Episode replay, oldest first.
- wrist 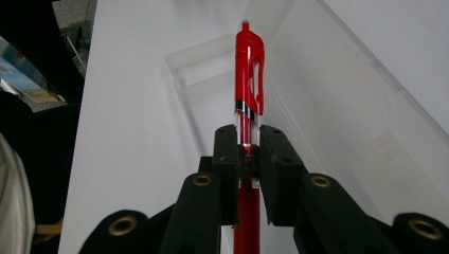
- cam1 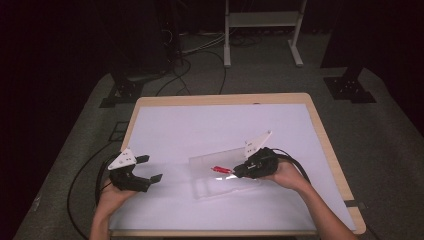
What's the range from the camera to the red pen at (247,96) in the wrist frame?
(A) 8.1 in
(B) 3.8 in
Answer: B
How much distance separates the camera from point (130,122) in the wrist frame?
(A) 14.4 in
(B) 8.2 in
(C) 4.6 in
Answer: B
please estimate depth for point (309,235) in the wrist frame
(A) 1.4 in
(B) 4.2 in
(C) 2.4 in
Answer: C
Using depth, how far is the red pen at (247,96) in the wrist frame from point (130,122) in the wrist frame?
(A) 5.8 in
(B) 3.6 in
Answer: A
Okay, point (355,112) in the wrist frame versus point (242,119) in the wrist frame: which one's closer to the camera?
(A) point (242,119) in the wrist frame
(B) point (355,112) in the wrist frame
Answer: A
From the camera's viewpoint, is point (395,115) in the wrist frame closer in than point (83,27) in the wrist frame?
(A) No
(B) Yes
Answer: B
